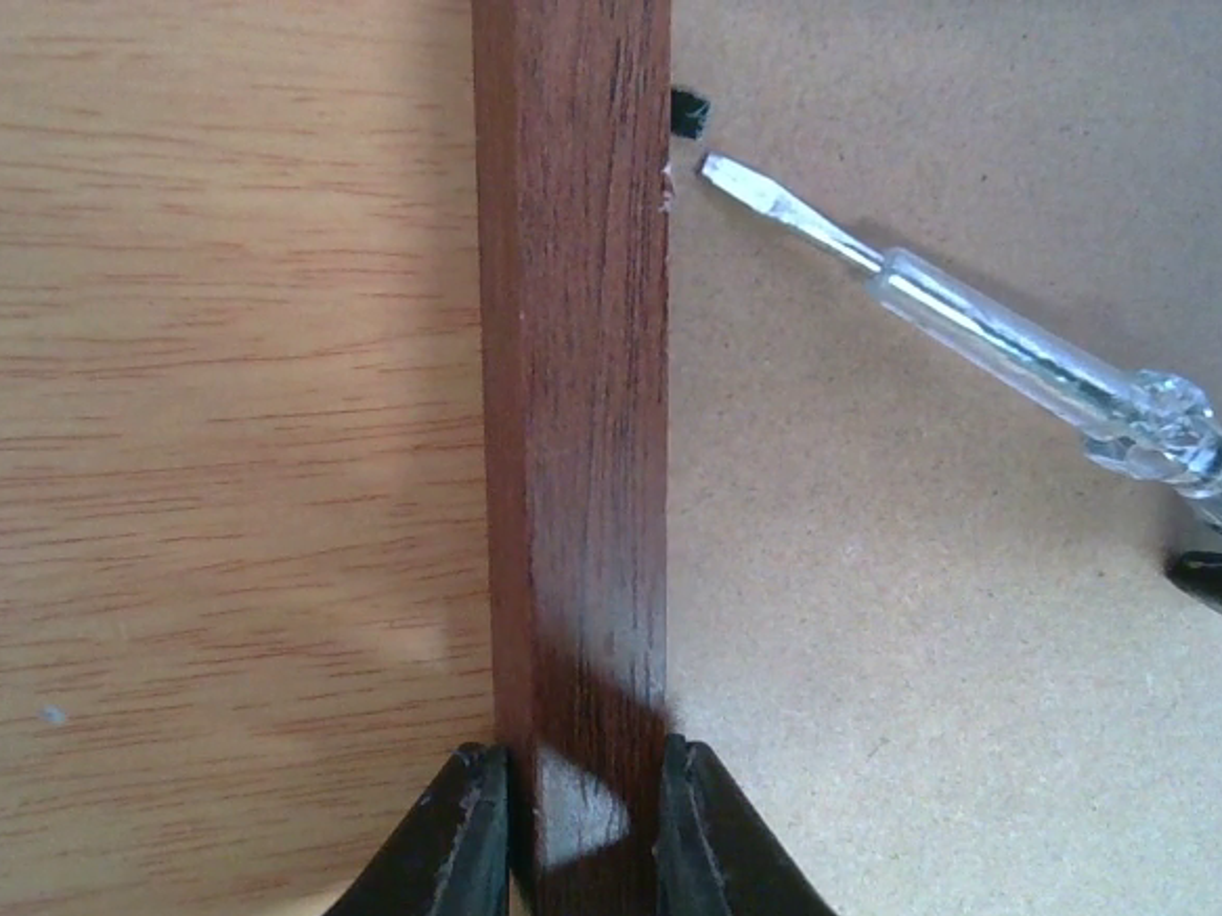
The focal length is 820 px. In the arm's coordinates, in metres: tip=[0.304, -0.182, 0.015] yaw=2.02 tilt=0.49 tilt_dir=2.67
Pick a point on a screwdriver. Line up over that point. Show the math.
Screwdriver: at (1145, 424)
Going straight down, the gripper lands at: (583, 787)
Gap right in the picture ≈ 0.076 m
Gap up in the picture ≈ 0.042 m
Picture right, in the arm's axes = (cos(yaw), sin(yaw)) = (cos(2.02), sin(2.02)) = (-0.434, 0.901)
Picture up, in the arm's axes = (-sin(yaw), cos(yaw)) = (-0.901, -0.434)
Move = gap right × picture right + gap up × picture up = 0.076 × (-0.434, 0.901) + 0.042 × (-0.901, -0.434) = (-0.071, 0.050) m
New position = tip + move = (0.304, -0.182) + (-0.071, 0.050) = (0.233, -0.132) m
Distance to move = √((-0.071)² + 0.050²) = 0.087 m
Already lined up (within 0.02 m)? 0.087 ≥ 0.02, so no
